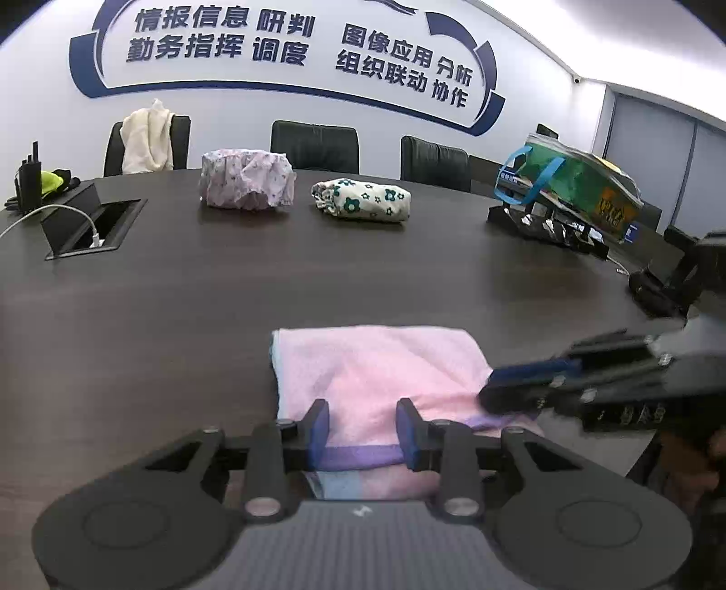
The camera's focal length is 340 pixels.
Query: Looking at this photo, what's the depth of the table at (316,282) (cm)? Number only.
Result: 35.2
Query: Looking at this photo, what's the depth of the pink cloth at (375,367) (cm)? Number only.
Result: 19.0
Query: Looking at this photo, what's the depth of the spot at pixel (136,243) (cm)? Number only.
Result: 36.7
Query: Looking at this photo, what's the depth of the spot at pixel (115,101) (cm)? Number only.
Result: 154.8
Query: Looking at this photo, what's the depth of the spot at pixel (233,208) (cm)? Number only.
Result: 54.2
